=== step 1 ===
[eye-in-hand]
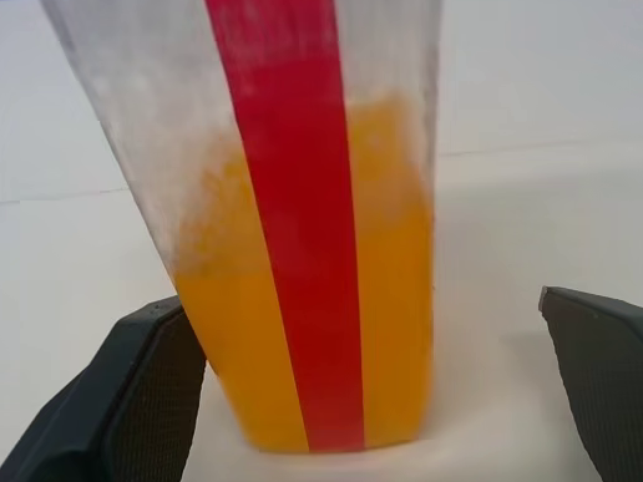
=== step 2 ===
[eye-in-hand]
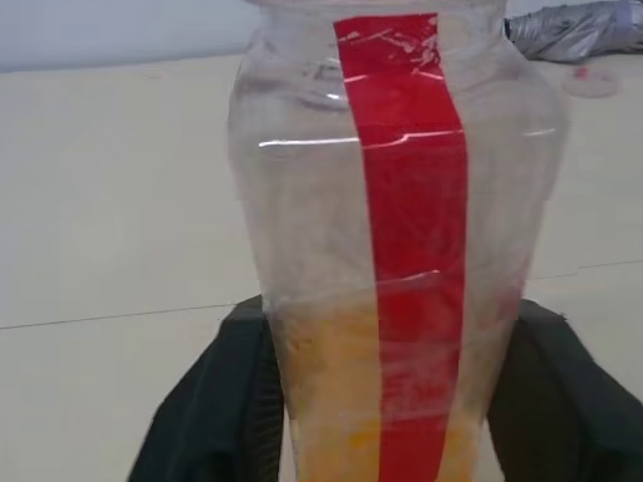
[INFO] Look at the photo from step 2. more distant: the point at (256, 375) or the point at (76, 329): the point at (76, 329)
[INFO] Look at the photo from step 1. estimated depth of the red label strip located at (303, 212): 0.06 m
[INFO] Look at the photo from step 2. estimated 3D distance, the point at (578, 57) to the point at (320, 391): 0.47 m
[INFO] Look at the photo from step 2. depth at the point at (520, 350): 0.07 m
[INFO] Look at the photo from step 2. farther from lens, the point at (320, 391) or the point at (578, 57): the point at (578, 57)
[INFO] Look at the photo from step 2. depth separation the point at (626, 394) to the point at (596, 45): 0.38 m
